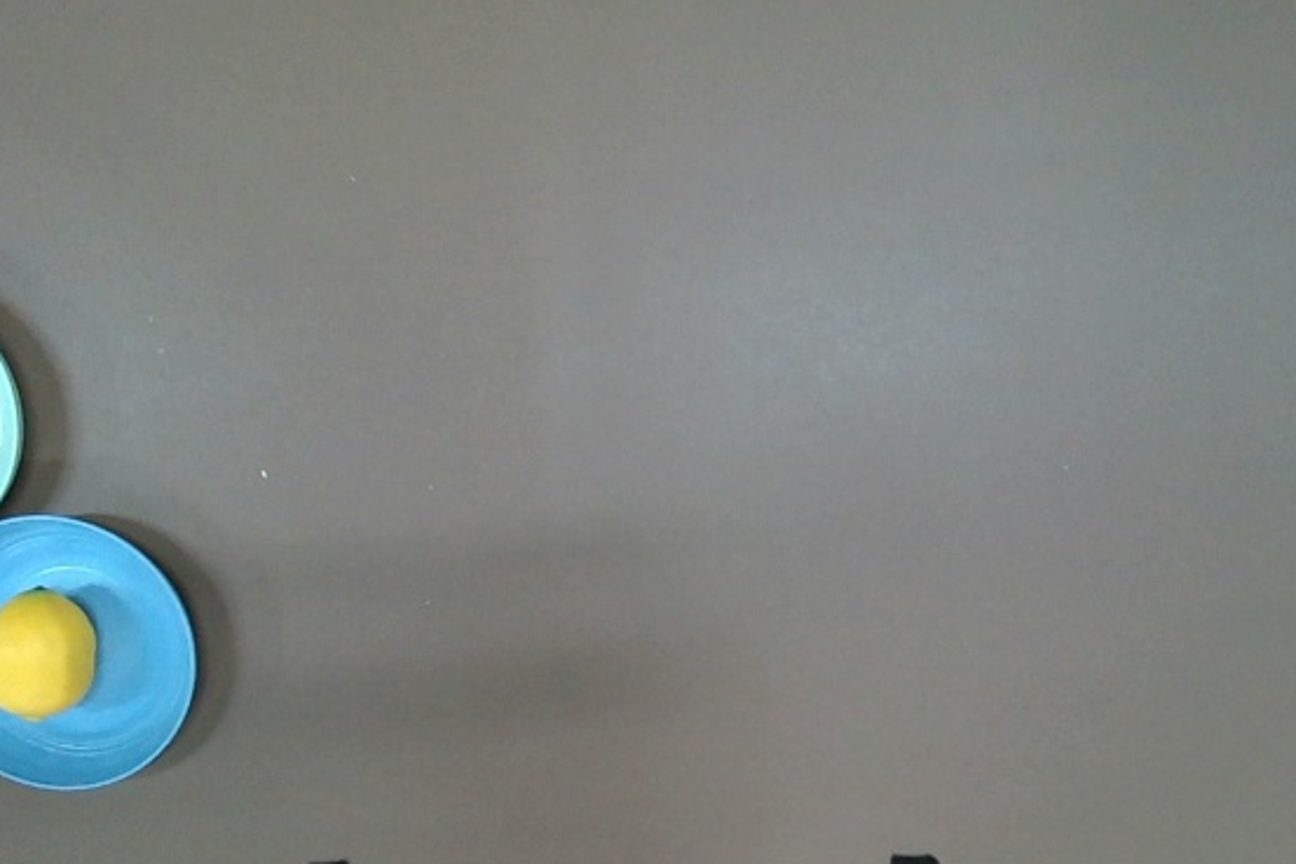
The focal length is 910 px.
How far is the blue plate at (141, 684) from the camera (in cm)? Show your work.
True size ≈ 19.7 cm
Edges: (62, 518), (62, 790)
Size in pixels = 790 − 518 = 272 px
Distance = focal length × true size / size in pixels = 910 × 19.7 / 272 = 65.9 cm
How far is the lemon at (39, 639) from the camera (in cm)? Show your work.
True size ≈ 8.7 cm
Edges: (39, 591), (39, 720)
Size in pixels = 720 − 591 = 129 px
Distance = focal length × true size / size in pixels = 910 × 8.7 / 129 = 61.4 cm
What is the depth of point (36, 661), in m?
0.592
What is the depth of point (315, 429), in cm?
63.0
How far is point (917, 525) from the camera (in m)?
0.636
